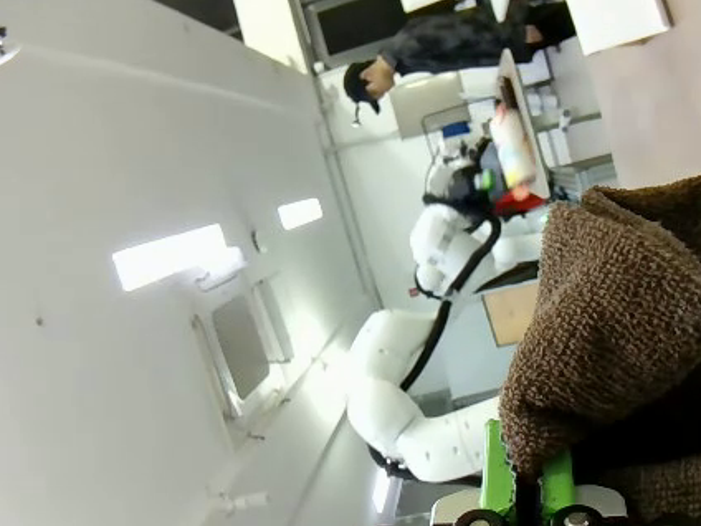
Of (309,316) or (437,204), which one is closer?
(437,204)

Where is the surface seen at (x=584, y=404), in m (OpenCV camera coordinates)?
(0.047, 0.029, 0.114)

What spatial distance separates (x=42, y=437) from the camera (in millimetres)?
1780

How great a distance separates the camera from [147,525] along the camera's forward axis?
2128 mm

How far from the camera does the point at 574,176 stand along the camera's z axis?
230.5cm

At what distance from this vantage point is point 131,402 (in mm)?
2308

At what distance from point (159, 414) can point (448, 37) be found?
1.964 m

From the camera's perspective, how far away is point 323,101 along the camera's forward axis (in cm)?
621.4

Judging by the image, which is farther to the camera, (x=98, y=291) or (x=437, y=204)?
(x=98, y=291)

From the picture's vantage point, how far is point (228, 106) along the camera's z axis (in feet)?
13.643

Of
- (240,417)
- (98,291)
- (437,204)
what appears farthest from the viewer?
(240,417)

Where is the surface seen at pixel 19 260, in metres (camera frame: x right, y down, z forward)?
(-1.173, -0.015, 1.916)

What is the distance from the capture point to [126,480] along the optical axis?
210.9cm

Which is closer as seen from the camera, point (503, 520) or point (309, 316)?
point (503, 520)

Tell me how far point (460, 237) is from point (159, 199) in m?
2.209

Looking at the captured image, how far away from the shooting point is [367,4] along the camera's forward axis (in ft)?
20.282

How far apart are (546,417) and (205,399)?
9.573ft

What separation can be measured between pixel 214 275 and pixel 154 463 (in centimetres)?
123.8

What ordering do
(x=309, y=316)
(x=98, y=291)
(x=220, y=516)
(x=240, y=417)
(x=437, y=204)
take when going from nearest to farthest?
(x=437, y=204) < (x=98, y=291) < (x=220, y=516) < (x=240, y=417) < (x=309, y=316)

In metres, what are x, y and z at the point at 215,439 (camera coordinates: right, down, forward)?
(-0.667, 0.849, 2.812)

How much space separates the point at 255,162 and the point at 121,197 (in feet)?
5.859

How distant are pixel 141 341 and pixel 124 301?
0.187m

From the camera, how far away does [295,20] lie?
6155mm
